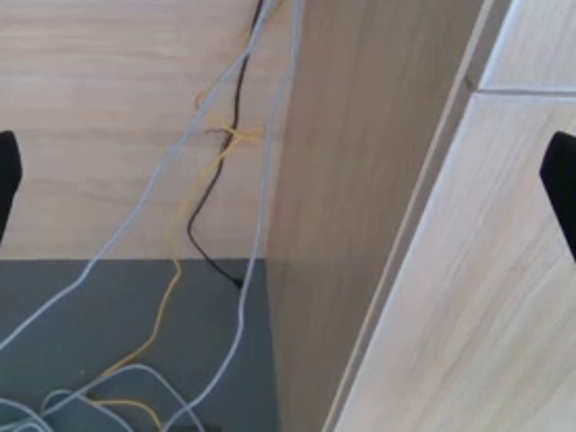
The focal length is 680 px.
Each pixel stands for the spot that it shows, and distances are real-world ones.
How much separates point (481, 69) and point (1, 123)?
2.896 ft

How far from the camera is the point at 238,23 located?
98.4 centimetres

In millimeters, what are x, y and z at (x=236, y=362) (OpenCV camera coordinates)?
(-91, 260, 1246)

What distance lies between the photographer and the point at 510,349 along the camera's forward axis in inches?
25.84

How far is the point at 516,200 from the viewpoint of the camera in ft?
1.628

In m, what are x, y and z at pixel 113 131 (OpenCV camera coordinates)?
(-0.280, -0.131, 1.120)

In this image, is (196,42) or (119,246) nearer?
(196,42)

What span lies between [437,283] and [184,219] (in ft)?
2.565

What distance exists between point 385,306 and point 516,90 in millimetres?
235

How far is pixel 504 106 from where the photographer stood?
0.427m

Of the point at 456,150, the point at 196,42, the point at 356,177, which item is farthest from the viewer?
the point at 196,42

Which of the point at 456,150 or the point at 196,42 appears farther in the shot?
the point at 196,42

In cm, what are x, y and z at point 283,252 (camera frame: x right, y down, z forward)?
(-0.7, 6.2, 113.0)

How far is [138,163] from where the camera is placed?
117.3 cm

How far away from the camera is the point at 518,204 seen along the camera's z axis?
1.642 ft

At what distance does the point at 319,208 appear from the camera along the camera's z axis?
0.847 metres

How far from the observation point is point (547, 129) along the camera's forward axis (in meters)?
0.445

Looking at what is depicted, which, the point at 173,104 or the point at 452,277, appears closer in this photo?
the point at 452,277

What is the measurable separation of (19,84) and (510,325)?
775 mm

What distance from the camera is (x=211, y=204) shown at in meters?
1.262

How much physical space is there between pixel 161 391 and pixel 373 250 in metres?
0.714

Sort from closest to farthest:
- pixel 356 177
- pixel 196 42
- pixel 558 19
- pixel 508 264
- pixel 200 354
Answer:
pixel 558 19
pixel 508 264
pixel 356 177
pixel 196 42
pixel 200 354

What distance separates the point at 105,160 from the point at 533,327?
765mm
